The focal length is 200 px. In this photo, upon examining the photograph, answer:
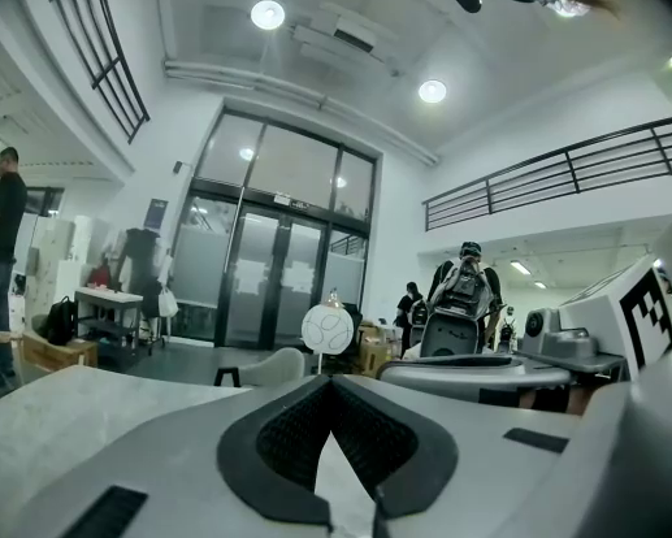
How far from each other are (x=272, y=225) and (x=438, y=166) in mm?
3948

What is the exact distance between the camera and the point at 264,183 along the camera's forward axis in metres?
3.271

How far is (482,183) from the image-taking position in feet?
9.932

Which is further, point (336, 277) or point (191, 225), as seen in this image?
point (336, 277)

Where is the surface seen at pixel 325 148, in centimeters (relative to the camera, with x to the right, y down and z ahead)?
(-20.1, -256.1, 383.7)

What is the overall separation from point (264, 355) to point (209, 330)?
3.217ft

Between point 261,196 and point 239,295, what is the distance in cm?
172.0

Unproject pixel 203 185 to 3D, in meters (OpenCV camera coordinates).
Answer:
(-2.175, -1.422, 2.750)

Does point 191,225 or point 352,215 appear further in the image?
point 352,215

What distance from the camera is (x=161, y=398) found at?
1.247 feet

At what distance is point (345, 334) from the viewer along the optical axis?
0.440 meters

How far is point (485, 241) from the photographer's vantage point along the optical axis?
9.328ft

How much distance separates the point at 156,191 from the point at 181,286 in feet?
4.998

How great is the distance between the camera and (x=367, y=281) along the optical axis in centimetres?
375.1

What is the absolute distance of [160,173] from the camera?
2.230 metres

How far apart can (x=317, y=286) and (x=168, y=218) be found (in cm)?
264.1

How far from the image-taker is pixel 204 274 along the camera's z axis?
2.766 m

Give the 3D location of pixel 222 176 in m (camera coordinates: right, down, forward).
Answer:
(-1.947, -1.648, 2.969)

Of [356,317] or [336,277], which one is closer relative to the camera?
[356,317]

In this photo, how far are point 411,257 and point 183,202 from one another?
4354 millimetres

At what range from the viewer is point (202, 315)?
2.699 metres
